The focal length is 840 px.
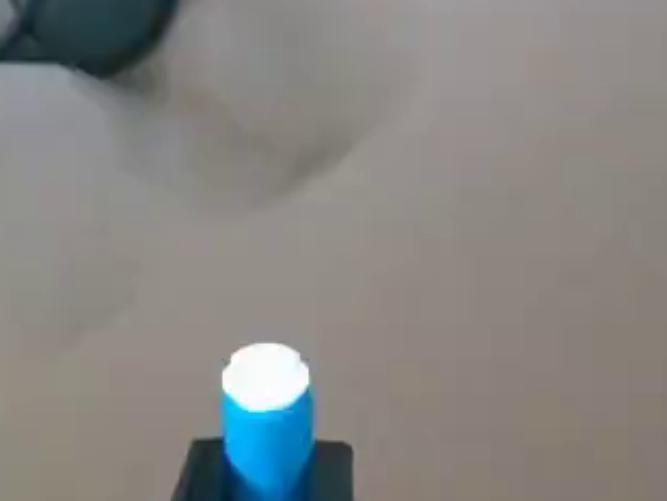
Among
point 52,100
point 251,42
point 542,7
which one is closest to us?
point 542,7

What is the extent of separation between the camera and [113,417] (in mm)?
373

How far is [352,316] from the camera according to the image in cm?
33.4

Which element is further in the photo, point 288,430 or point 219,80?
point 219,80

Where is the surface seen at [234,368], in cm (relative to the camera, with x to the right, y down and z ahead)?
(-1.7, 2.0, 14.3)

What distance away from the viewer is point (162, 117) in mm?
342

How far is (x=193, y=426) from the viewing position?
36.3 centimetres

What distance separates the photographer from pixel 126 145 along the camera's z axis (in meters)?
0.348

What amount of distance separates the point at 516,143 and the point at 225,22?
123 mm

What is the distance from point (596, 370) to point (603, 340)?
0.012 metres

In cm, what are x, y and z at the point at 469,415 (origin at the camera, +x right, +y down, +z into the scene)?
(5.2, 6.3, 32.9)

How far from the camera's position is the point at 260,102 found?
12.96 inches

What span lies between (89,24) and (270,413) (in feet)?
0.650

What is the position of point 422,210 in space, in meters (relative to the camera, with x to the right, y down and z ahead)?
(0.034, -0.016, 0.320)

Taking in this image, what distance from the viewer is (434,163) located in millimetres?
315

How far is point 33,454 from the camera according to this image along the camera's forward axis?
1.274ft

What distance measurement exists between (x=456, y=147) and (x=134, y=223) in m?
0.139

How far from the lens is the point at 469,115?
1.012ft

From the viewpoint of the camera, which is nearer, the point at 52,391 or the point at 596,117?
the point at 596,117

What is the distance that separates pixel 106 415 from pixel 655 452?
0.742ft

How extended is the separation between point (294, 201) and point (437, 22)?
0.291ft

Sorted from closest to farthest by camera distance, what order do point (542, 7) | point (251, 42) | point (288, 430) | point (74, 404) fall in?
point (288, 430) → point (542, 7) → point (251, 42) → point (74, 404)

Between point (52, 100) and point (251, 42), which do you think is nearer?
point (251, 42)
